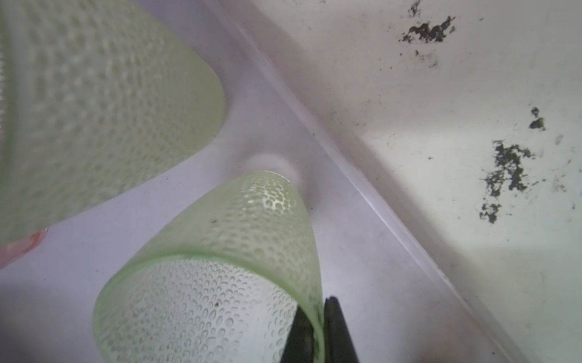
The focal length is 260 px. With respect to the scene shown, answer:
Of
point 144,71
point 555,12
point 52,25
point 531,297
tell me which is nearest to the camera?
point 52,25

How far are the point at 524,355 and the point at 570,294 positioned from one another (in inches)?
1.86

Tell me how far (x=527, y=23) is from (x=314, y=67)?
0.391 ft

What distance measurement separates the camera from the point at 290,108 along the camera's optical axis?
150 millimetres

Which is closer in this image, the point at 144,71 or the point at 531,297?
the point at 144,71

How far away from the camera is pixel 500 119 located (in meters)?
0.14

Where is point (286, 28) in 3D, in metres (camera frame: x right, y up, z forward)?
(-0.002, 0.082, 0.143)

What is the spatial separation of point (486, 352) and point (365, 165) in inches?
5.49

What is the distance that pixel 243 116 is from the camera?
0.15 metres

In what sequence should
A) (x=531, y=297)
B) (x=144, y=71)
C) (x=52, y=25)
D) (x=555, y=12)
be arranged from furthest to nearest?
1. (x=531, y=297)
2. (x=555, y=12)
3. (x=144, y=71)
4. (x=52, y=25)

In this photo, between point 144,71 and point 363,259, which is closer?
point 144,71

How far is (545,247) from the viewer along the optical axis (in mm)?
145

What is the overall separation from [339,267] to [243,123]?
102 millimetres

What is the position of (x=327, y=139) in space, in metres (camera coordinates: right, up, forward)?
(0.022, 0.023, 0.149)

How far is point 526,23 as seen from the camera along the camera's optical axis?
0.402ft

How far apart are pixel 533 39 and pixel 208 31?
182mm

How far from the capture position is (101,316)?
3.71 inches

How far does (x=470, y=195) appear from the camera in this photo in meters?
0.15

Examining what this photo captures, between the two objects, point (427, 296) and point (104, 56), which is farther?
point (427, 296)

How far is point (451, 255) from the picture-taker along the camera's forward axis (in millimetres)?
154

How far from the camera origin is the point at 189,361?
0.11 metres

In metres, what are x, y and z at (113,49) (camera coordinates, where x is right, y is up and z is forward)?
(-0.043, 0.030, 0.066)

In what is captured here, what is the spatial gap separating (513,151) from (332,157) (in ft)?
0.35
